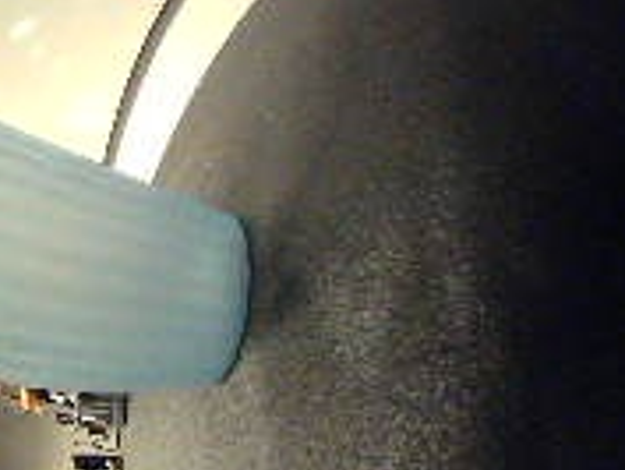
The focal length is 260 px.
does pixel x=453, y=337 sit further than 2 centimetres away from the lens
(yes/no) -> Yes.
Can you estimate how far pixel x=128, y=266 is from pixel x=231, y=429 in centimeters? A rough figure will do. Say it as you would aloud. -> Seven centimetres.
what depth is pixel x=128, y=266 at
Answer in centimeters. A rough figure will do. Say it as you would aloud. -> Six centimetres.
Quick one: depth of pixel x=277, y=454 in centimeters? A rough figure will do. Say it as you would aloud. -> Six centimetres.
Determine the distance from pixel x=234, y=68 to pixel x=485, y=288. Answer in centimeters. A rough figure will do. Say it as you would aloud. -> Thirty centimetres.
